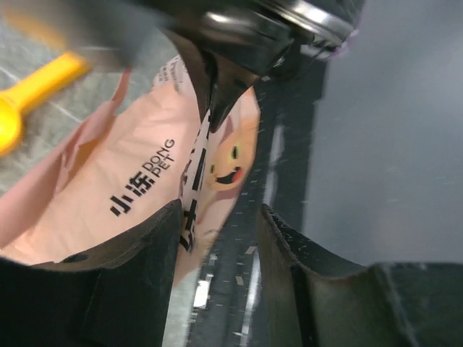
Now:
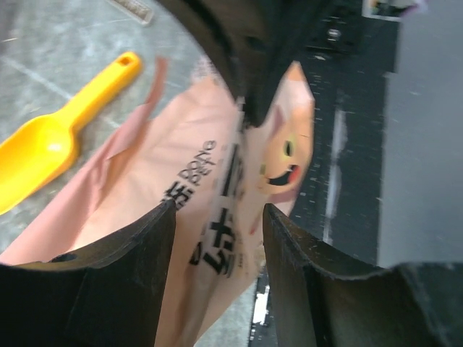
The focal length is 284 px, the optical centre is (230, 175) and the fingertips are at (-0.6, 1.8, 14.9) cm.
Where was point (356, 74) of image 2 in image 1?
[293, 96]
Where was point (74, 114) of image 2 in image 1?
[23, 97]
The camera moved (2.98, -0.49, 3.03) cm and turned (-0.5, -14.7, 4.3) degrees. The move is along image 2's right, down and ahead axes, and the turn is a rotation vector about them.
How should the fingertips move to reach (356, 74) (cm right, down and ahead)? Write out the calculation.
In image 1: (293, 96)
Lens distortion: small
Without the rotation = (293, 96) rotated by (0.5, 14.7, -4.3) degrees = (369, 78)
Parallax in x = 369 - 356 = 13 px
Pixels from centre = 369 - 230 = 139 px
Depth = (focal length * move right - pixels from centre * move ahead) / parallax = (284 * 2.98 - 139 * 3.03) / 13 = (846.32 - 421.17) / 13 = 425.15 / 13 = 32.7 cm
Right of the camera = (x - centre x) * depth / focal length = (356 - 230) * 32.7 / 284 = 14.5 cm
Down from the camera = (y - centre y) * depth / focal length = (74 - 175) * 32.7 / 284 = -11.6 cm
Offset = (right, down, depth) - fingertips = (14.5, -11.6, 32.7) - (-0.6, 1.8, 14.9) = (15.1, -13.4, 17.8) cm
If I closed now, would that point be between the fingertips? no
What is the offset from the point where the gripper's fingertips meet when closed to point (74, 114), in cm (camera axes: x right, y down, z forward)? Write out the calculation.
In image 1: (23, 97)
Lens distortion: small
Without the rotation = (23, 97) rotated by (0.5, 14.7, -4.3) degrees = (114, 116)
Parallax in x = 114 - 74 = 40 px
Pixels from centre = 114 - 230 = -116 px
Depth = (focal length * move right - pixels from centre * move ahead) / parallax = (284 * 2.98 - (-116) * 3.03) / 40 = (846.32 - (-351.48)) / 40 = 1197.8 / 40 = 29.9 cm
Right of the camera = (x - centre x) * depth / focal length = (74 - 230) * 29.9 / 284 = -16.4 cm
Down from the camera = (y - centre y) * depth / focal length = (114 - 175) * 29.9 / 284 = -6.4 cm
Offset = (right, down, depth) - fingertips = (-16.4, -6.4, 29.9) - (-0.6, 1.8, 14.9) = (-15.8, -8.2, 15.0) cm
If I closed now, would that point be between the fingertips? no
